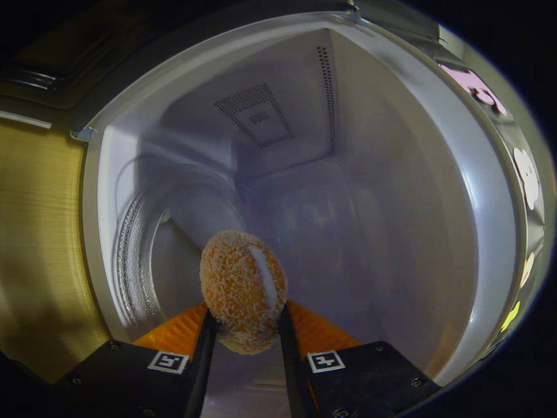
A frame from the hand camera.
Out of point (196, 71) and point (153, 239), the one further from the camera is point (153, 239).
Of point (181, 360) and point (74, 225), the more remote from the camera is point (74, 225).
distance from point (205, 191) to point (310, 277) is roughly 29.2 centimeters
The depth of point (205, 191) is 20.9 centimeters.
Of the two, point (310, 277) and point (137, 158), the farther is point (310, 277).
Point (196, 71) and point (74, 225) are 15.1 centimeters apart.
